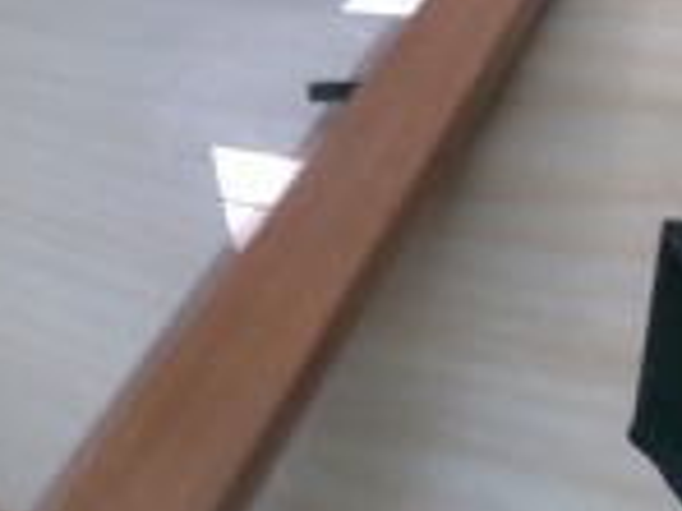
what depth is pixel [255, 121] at approx. 210 mm
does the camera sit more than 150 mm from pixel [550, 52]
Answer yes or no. yes
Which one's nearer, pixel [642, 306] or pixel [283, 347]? pixel [283, 347]
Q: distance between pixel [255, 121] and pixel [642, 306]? approx. 85 mm
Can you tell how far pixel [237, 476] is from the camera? approx. 125 mm
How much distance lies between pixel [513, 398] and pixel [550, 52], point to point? approx. 76 mm
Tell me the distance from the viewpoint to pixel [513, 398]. approx. 165 mm
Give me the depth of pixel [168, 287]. approx. 189 mm
